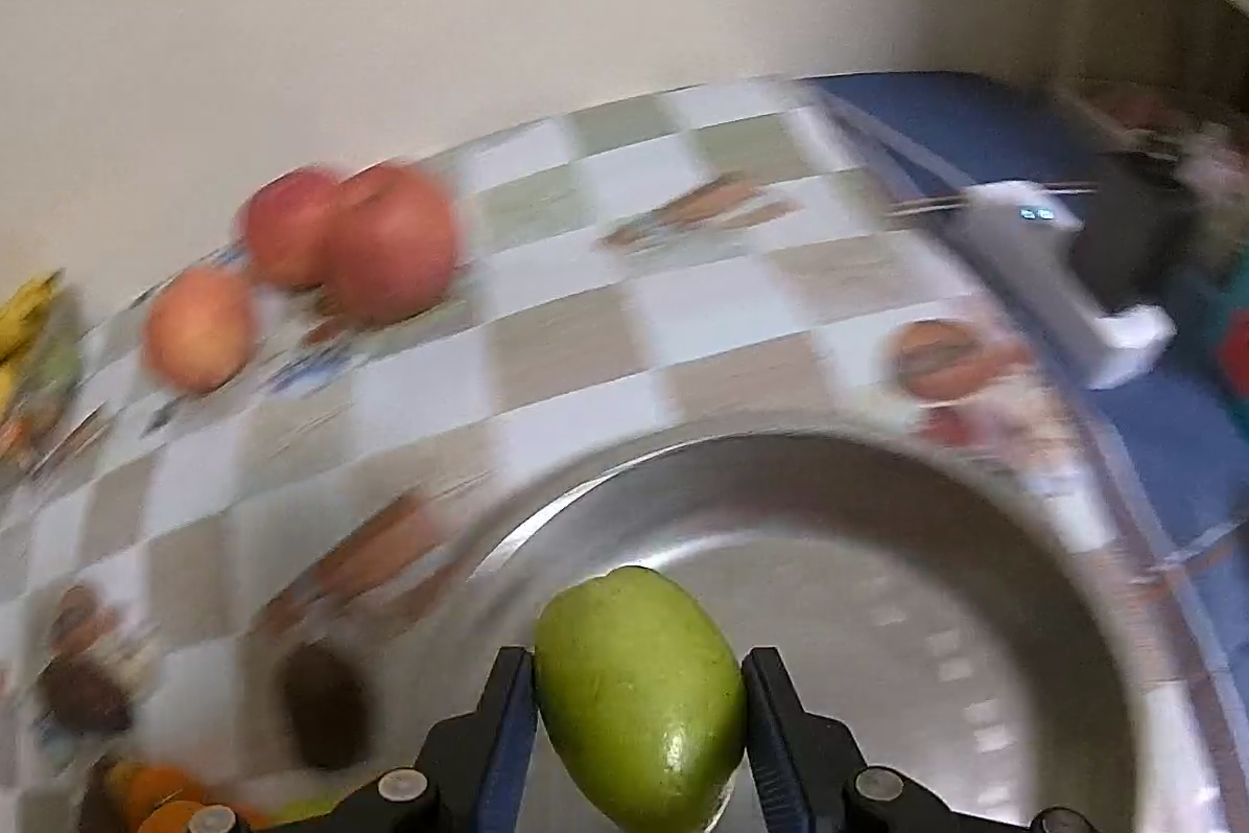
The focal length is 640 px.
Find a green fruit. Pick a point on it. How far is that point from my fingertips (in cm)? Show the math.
Where the fingertips would meet: pixel (637, 678), depth ~ 12.9 cm
Green fruit: pixel (637, 676), depth ~ 10.0 cm
Ahead = object depth - fingertip depth = 10.0 - 12.9 = -2.9 cm
Right of the fingertips ~ 0.0 cm
Down from the fingertips ~ -0.8 cm
Straight-line distance = sqrt(ahead**2 + right**2 + down**2) = sqrt((-2.9)**2 + 0.0**2 + (-0.8)**2) = 3.0 cm
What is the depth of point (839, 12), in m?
0.34
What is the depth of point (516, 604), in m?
0.20
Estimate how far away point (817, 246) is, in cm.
28.5
